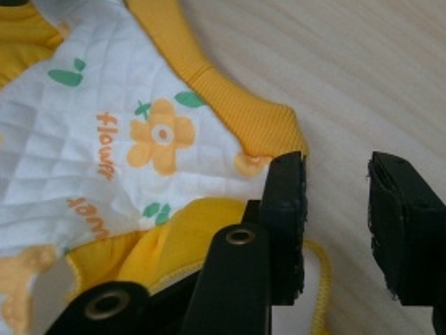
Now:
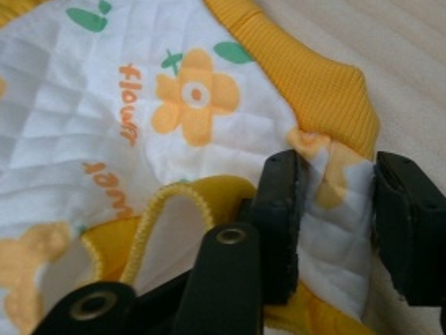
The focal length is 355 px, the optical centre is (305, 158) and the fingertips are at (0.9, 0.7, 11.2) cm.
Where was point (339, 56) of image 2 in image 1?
[274, 98]
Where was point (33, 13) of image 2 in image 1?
[22, 78]
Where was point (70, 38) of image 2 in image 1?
[53, 94]
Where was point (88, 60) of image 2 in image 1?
[69, 111]
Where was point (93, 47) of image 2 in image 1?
[72, 100]
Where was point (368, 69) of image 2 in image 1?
[298, 107]
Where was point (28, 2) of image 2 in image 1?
[17, 68]
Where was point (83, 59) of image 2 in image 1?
[65, 110]
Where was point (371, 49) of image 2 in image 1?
[300, 92]
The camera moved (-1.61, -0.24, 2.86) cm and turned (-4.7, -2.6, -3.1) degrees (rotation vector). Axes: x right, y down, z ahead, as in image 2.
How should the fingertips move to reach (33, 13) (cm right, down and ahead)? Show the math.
Same point in image 1: (22, 78)
Lens distortion: small
Without the rotation = (22, 78) rotated by (4.7, 2.6, 3.1) degrees = (47, 35)
Parallax in y = 35 - 13 = 22 px
Pixels from centre = 35 - 158 = -123 px
Depth = (focal length * move down - pixels from centre * move ahead) / parallax = (355 * (-0.24) - (-123) * 2.86) / 22 = (-85.2 - (-351.78)) / 22 = 266.58 / 22 = 12.1 cm
Right of the camera = (x - centre x) * depth / focal length = (33 - 305) * 12.1 / 355 = -9.3 cm
Down from the camera = (y - centre y) * depth / focal length = (13 - 158) * 12.1 / 355 = -4.9 cm
From the fingertips = (right, down, depth) - fingertips = (-9.3, -4.9, 12.1) - (0.9, 0.7, 11.2) = (-10.2, -5.6, 0.9) cm
If I closed now, would that point be between the fingertips? no
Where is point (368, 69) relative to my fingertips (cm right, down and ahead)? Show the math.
Same point in image 1: (298, 107)
Lens distortion: small
Without the rotation = (298, 107) rotated by (4.7, 2.6, 3.1) degrees = (318, 77)
Parallax in x = 318 - 368 = -50 px
Pixels from centre = 318 - 305 = 13 px
Depth = (focal length * move right - pixels from centre * move ahead) / parallax = (355 * (-1.61) - 13 * 2.86) / (-50) = (-571.55 - 37.18) / (-50) = -608.73 / (-50) = 12.2 cm
Right of the camera = (x - centre x) * depth / focal length = (368 - 305) * 12.2 / 355 = 2.2 cm
Down from the camera = (y - centre y) * depth / focal length = (69 - 158) * 12.2 / 355 = -3.1 cm
From the fingertips = (right, down, depth) - fingertips = (2.2, -3.1, 12.2) - (0.9, 0.7, 11.2) = (1.3, -3.8, 1.0) cm
If I closed now, would that point be between the fingertips? no
